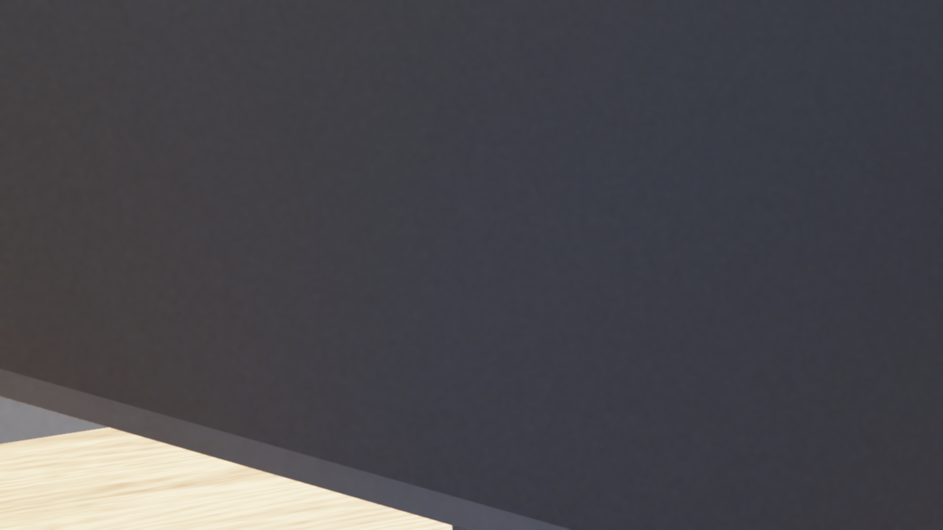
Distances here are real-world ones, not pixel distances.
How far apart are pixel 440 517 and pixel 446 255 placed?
0.092 metres

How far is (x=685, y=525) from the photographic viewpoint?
82.3 centimetres

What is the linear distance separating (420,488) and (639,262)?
0.117 metres

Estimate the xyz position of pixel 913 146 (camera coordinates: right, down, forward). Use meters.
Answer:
(0.114, -0.031, 0.735)

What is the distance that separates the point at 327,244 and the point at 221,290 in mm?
44

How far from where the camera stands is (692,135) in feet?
2.501

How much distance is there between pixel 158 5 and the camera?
81.9cm

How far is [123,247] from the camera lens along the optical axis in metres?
0.867

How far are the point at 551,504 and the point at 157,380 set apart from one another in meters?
0.134

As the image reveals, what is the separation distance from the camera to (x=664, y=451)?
815 millimetres

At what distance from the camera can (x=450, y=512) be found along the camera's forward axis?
0.860 metres

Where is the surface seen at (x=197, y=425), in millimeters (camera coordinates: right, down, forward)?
(-85, 50, 888)

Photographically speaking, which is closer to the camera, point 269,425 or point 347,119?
point 347,119

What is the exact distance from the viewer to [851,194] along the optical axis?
29.52 inches

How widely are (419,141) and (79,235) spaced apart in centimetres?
13.0

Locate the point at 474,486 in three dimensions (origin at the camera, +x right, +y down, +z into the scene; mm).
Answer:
(1, 66, 851)

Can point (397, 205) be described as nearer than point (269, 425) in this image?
Yes

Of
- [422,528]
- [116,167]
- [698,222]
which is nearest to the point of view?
[698,222]

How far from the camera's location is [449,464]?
0.851 meters

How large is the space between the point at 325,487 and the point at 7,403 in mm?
1523

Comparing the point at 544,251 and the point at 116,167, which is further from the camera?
the point at 116,167

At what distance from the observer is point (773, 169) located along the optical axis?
756 millimetres

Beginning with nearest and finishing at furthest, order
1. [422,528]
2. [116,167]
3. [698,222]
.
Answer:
1. [698,222]
2. [116,167]
3. [422,528]
